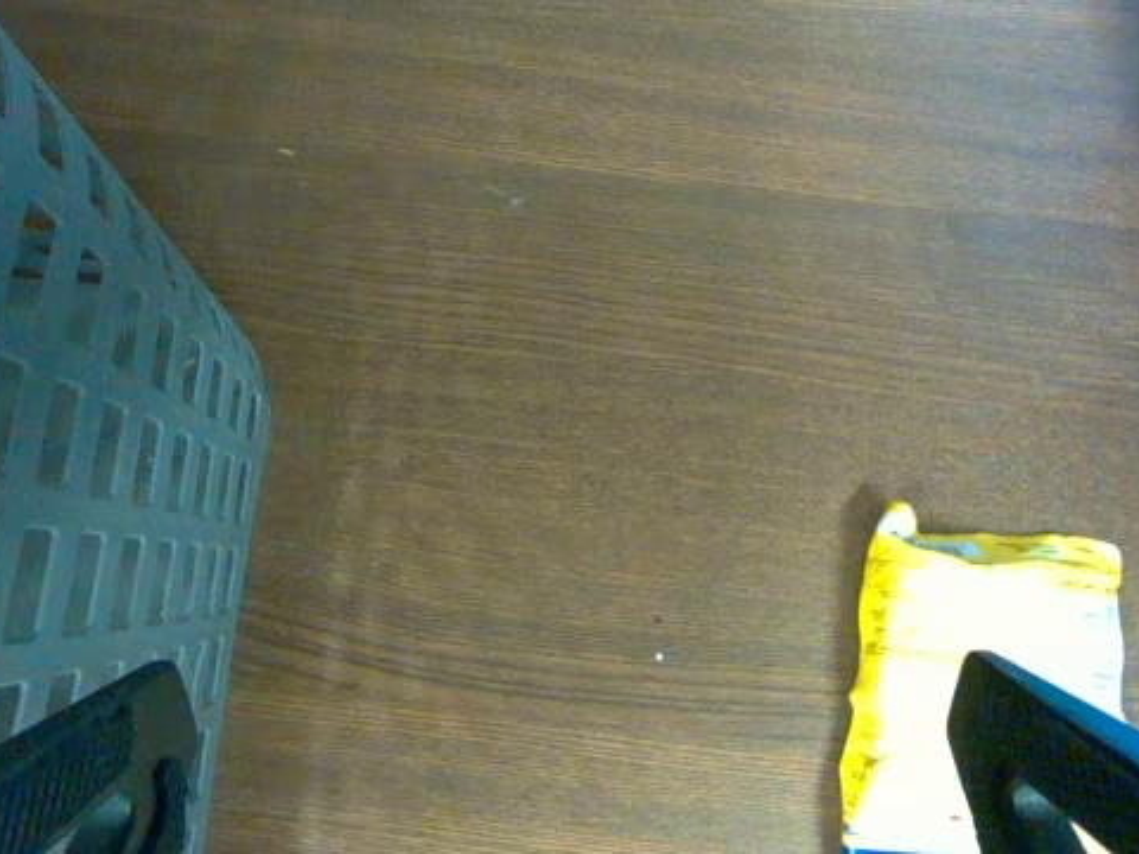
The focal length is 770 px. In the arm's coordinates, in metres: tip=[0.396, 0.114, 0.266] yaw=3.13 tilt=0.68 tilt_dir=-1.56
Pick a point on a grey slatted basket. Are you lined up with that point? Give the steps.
Grey slatted basket: at (43, 411)
Spot straight below the gripper: (581, 632)
Gap right in the image ≈ -0.136 m
Gap up in the image ≈ 0.058 m
Image right, in the arm's axes = (cos(yaw), sin(yaw)) = (cos(3.13), sin(3.13)) = (-1.000, 0.012)
Image up, in the arm's axes = (-sin(yaw), cos(yaw)) = (-0.012, -1.000)
Move = gap right · image right + gap up · image up = -0.136 · (-1.000, 0.012) + 0.058 · (-0.012, -1.000) = (0.135, -0.060) m
Goal = tip + move = (0.396, 0.114) + (0.135, -0.060) = (0.531, 0.054) m
Distance to move = √(0.135² + (-0.060)²) = 0.148 m
Lined up (within 0.02 m)? 0.148 ≥ 0.02, so no
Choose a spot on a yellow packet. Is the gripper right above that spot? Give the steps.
Yellow packet: at (966, 591)
Spot straight below the gripper: (581, 632)
Gap right in the image ≈ 0.173 m
Gap up in the image ≈ 0.019 m
Image right, in the arm's axes = (cos(yaw), sin(yaw)) = (cos(3.13), sin(3.13)) = (-1.000, 0.012)
Image up, in the arm's axes = (-sin(yaw), cos(yaw)) = (-0.012, -1.000)
Move = gap right · image right + gap up · image up = 0.173 · (-1.000, 0.012) + 0.019 · (-0.012, -1.000) = (-0.173, -0.017) m
Goal = tip + move = (0.396, 0.114) + (-0.173, -0.017) = (0.223, 0.097) m
Distance to move = √((-0.173)² + (-0.017)²) = 0.174 m
Lined up (within 0.02 m)? 0.174 ≥ 0.02, so no
